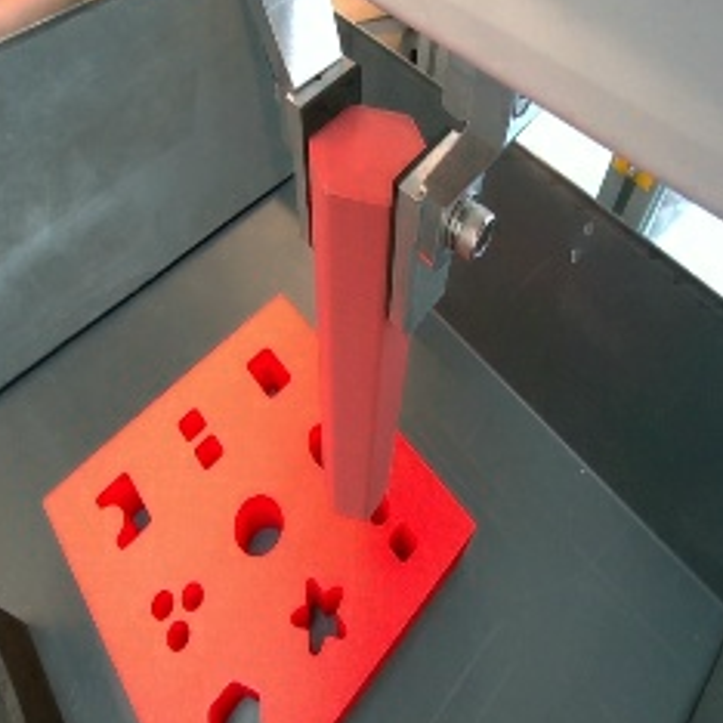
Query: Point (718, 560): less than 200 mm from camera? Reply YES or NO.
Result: NO
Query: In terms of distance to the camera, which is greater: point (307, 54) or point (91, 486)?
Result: point (91, 486)
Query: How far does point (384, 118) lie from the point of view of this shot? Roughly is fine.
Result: 128 mm
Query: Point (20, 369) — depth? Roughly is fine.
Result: 443 mm
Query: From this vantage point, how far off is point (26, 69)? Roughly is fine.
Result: 445 mm
